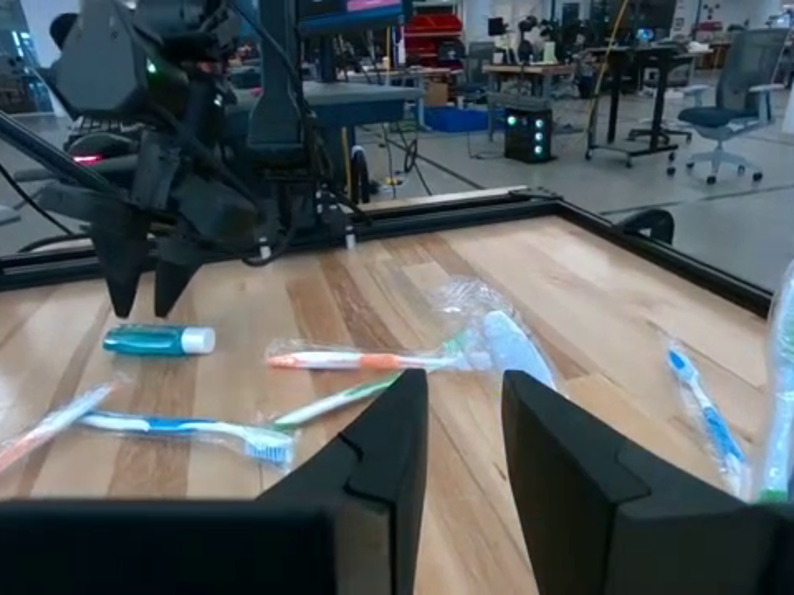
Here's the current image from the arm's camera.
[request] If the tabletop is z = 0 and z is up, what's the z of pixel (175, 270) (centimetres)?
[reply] 5.9 centimeters
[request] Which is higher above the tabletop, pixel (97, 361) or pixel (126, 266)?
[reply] Pixel (126, 266)
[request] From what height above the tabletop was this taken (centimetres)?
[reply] 23.8 centimeters
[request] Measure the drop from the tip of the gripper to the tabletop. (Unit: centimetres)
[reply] 17.3 centimeters
